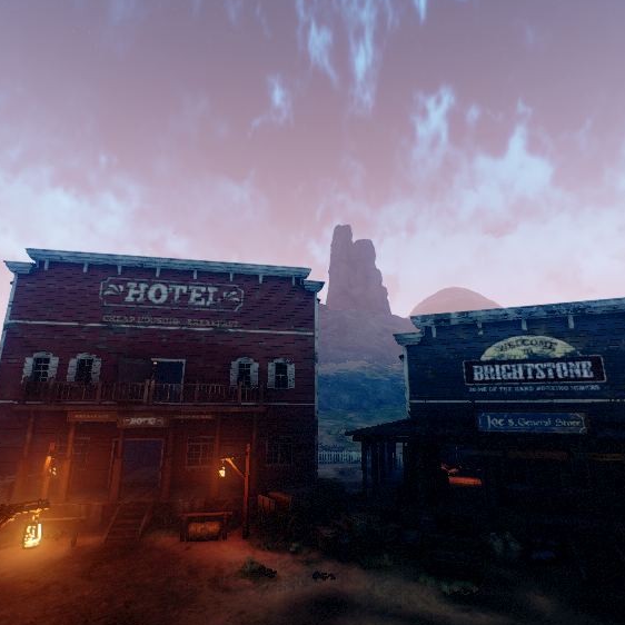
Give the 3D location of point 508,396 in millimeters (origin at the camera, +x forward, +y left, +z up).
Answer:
(14581, -8115, -3519)

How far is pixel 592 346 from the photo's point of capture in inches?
554

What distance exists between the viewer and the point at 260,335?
20035mm

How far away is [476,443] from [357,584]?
6.38 m

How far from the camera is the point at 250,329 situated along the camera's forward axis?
788 inches

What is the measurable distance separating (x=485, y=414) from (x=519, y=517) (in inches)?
143

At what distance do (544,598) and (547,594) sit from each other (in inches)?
13.4

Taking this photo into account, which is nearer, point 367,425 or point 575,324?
point 575,324

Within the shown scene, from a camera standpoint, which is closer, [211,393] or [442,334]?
[442,334]

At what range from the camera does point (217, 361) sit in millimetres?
19218

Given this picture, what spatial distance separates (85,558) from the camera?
11.0 m

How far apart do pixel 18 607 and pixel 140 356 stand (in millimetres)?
11624

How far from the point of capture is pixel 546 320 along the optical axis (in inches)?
585

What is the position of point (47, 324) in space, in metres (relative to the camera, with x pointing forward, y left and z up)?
(18.31, 13.67, -0.66)

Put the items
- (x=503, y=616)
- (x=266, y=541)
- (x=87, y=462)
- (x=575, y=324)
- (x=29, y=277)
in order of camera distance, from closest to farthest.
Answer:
(x=503, y=616) → (x=266, y=541) → (x=575, y=324) → (x=87, y=462) → (x=29, y=277)

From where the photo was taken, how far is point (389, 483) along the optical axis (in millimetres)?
18041

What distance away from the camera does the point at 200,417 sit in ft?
50.3

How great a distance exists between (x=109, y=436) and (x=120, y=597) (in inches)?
400

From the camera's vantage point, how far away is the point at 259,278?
20.9 metres

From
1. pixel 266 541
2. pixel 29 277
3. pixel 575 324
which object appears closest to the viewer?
pixel 266 541

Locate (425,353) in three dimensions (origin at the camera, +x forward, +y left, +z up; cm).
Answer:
(1620, -515, -191)

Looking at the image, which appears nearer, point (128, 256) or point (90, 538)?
point (90, 538)

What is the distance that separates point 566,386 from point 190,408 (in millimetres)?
15497
